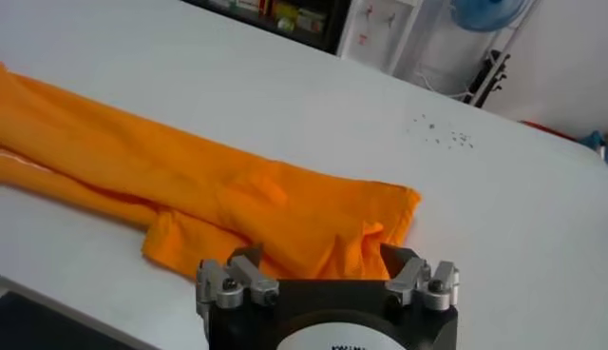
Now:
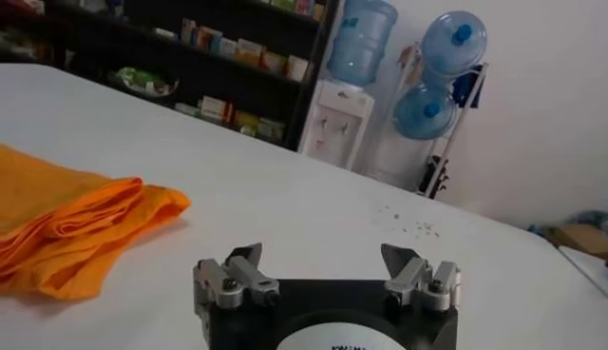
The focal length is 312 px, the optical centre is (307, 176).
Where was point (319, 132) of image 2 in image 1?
[363, 25]
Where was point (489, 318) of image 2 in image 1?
[505, 229]
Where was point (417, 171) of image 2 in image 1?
[471, 69]
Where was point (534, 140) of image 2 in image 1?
out of view
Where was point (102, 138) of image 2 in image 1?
[141, 47]
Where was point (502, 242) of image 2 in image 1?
[543, 155]
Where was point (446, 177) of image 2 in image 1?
[503, 76]
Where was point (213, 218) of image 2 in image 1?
[250, 129]
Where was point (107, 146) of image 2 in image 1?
[148, 57]
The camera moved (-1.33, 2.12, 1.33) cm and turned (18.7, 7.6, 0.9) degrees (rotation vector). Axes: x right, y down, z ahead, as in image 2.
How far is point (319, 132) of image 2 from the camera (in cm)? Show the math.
In image 1: (363, 25)
Lens distortion: small
Corrected for the turn = (363, 25) rotated by (-18.7, -7.6, -0.9) degrees = (316, 138)
Shift in y = 138 − 132 = 6 px, too small to triangulate
Depth ≈ 161.4 cm
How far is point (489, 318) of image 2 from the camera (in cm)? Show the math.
In image 1: (505, 229)
Lens distortion: small
Corrected for the turn = (505, 229) rotated by (-18.7, -7.6, -0.9) degrees = (471, 332)
Shift in x = 471 − 489 = -18 px
Pixels from centre = 471 − 307 = 164 px
Depth = (focal length × move right − pixels from centre × move ahead) / shift = (312 × (-1.33) − 164 × 1.33) / (-18) = (-414.96 − 218.12) / (-18) = -633.08 / (-18) = 35.2 cm
